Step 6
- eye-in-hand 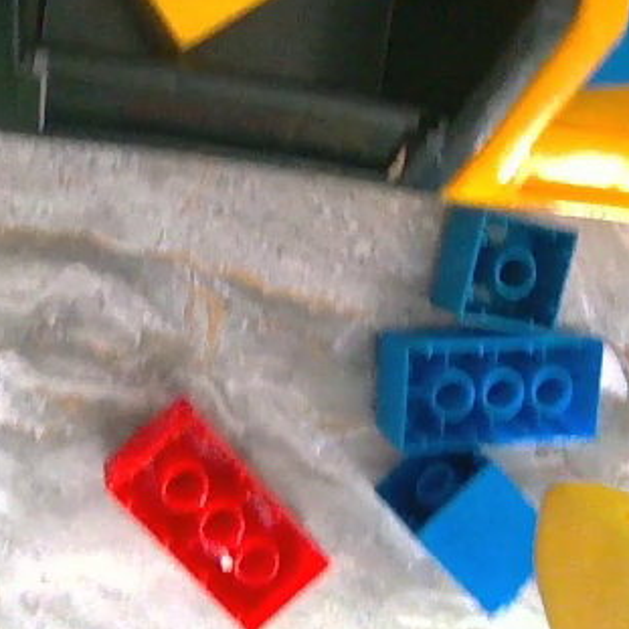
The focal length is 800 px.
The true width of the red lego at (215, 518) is 3 cm.
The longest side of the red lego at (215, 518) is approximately 7 cm.
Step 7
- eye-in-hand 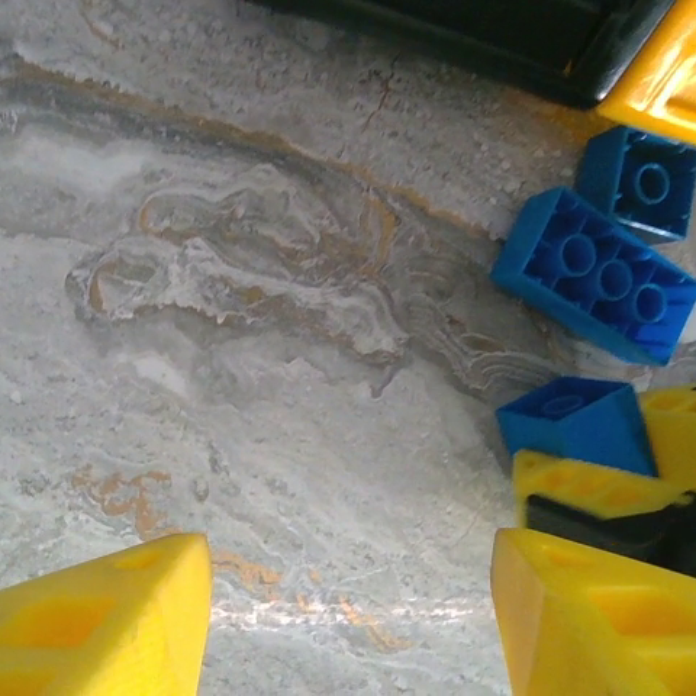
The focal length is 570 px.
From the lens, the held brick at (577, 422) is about 17 cm away.
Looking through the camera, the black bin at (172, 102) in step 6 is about 19 cm away.
